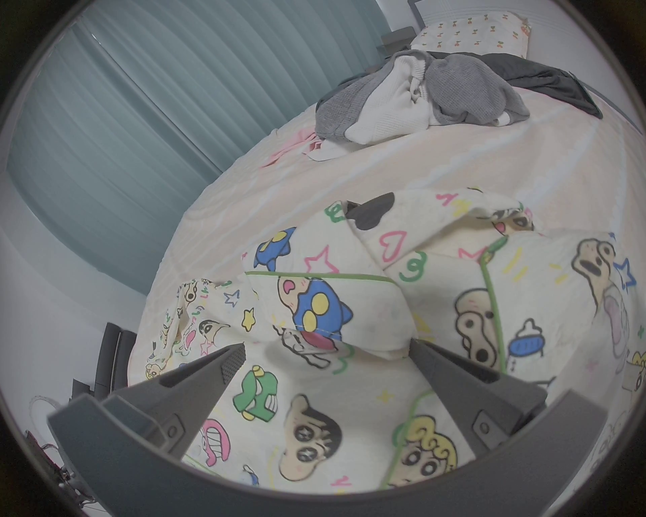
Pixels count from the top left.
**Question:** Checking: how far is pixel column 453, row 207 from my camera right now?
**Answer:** 7.7cm.

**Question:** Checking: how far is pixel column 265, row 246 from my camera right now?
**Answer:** 13.5cm.

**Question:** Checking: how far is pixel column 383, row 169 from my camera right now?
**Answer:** 17.4cm.

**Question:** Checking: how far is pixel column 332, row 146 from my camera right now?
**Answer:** 24.5cm.

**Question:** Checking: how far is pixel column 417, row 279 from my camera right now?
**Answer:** 10.0cm.

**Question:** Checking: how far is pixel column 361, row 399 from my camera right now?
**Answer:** 7.6cm.

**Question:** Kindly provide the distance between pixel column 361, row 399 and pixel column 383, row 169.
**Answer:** 20.4cm.

